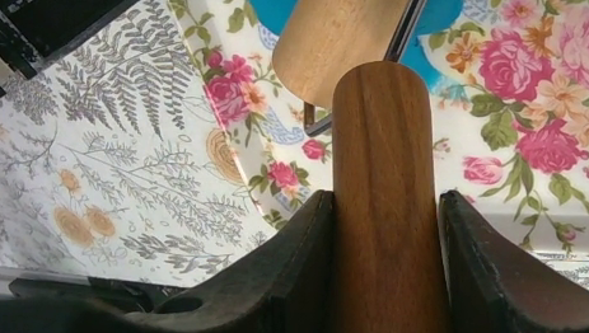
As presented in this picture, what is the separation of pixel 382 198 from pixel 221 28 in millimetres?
186

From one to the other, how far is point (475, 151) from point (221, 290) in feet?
0.606

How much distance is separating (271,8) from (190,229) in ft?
0.642

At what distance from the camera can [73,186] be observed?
451 millimetres

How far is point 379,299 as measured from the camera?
111 millimetres

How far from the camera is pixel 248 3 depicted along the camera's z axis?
0.266 meters

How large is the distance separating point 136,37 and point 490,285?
0.284 m

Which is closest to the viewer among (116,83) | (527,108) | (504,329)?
(504,329)

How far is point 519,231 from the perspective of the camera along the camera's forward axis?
0.245 metres

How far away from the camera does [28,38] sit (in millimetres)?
237

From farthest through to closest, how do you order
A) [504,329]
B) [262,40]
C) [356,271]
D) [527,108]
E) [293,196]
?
[293,196]
[262,40]
[527,108]
[356,271]
[504,329]

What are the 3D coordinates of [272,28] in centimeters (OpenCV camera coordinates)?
(-0.9, -6.6, 26.4)

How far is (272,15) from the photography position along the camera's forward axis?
0.848 ft

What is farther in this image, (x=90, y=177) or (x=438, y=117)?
(x=90, y=177)

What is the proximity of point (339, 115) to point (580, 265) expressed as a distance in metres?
0.174

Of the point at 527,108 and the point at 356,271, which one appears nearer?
the point at 356,271

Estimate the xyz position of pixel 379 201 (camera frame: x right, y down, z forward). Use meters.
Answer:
(0.019, 0.008, 0.123)

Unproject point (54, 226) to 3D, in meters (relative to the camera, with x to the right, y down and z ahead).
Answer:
(-0.197, 0.049, 0.505)

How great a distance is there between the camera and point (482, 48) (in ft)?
0.701

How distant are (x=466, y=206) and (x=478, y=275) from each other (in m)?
0.038

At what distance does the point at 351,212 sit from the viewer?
0.413ft

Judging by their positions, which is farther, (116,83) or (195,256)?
(195,256)

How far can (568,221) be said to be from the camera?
0.236 m
